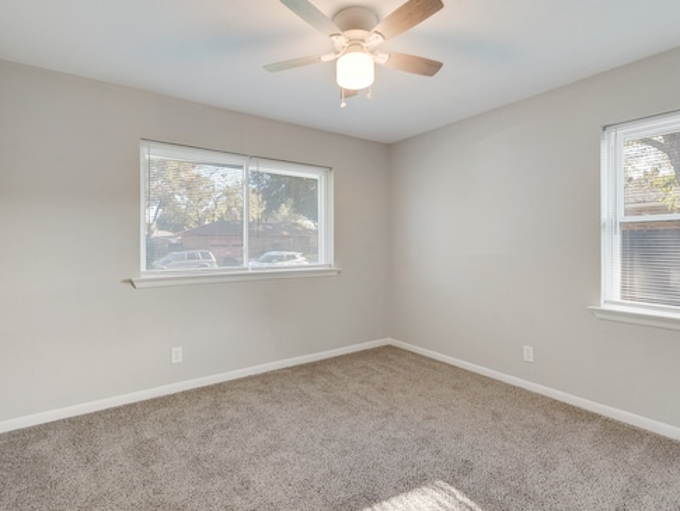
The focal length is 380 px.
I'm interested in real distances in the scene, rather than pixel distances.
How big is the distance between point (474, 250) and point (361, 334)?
1535 mm

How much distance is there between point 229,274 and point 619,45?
3132 millimetres

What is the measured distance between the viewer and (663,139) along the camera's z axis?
96.5 inches

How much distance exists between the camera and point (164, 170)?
3.02 metres

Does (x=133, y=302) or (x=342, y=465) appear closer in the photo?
(x=342, y=465)

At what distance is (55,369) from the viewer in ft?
8.49

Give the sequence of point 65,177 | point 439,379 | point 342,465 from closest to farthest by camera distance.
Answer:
point 342,465 → point 65,177 → point 439,379

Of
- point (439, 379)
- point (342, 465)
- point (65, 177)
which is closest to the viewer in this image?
point (342, 465)

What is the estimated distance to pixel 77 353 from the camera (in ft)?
8.73

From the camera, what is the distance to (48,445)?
227 cm

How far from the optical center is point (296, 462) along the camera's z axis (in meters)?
2.12

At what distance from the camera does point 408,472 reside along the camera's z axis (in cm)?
204

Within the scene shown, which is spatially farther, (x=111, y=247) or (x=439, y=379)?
(x=439, y=379)

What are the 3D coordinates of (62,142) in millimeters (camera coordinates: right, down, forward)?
(-1905, -775, 2603)

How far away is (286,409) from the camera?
2.78 meters

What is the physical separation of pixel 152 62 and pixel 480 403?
10.8 feet

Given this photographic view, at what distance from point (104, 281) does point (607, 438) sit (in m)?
3.49

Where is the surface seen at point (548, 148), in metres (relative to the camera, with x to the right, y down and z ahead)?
(1.61, -0.83, 2.95)

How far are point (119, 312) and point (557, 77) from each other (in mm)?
3576

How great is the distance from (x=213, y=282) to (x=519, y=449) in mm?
2499

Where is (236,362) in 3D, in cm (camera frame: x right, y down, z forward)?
(-92, 95, 338)

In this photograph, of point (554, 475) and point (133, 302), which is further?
point (133, 302)

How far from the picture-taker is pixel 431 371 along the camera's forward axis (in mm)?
3560
